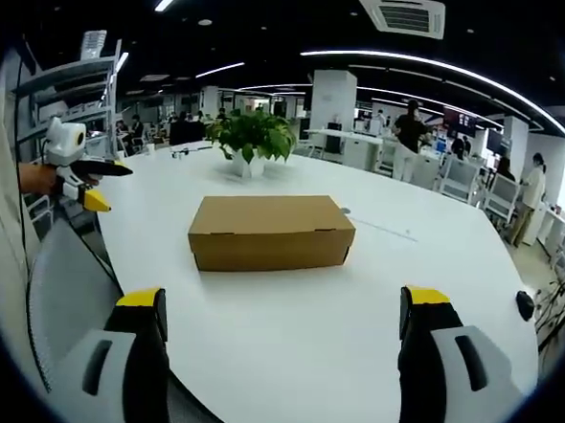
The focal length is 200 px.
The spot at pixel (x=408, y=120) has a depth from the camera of 2097 mm.
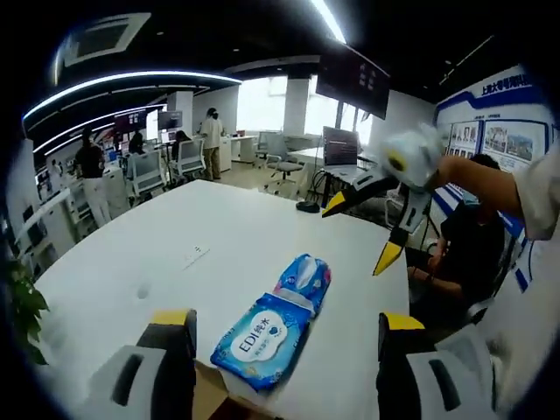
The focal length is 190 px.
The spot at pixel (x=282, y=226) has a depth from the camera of 642 mm.
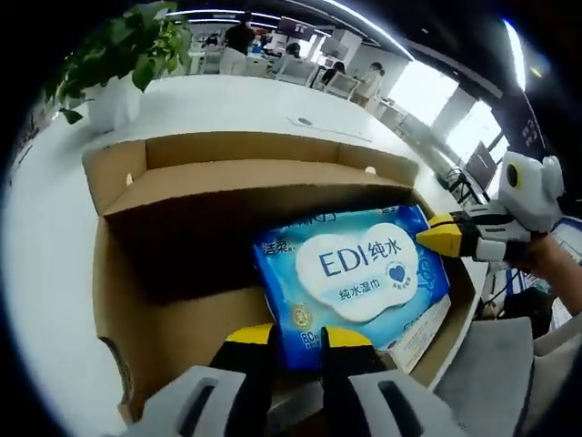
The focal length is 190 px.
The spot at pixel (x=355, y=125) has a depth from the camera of 590 mm.
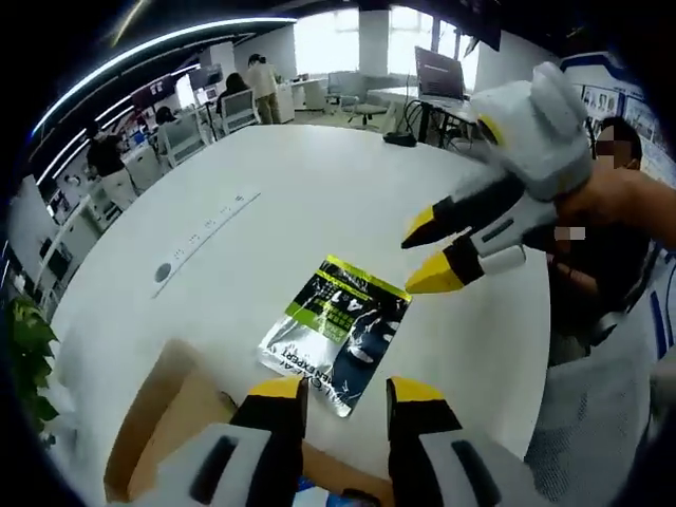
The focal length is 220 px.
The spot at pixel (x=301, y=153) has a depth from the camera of 515 mm.
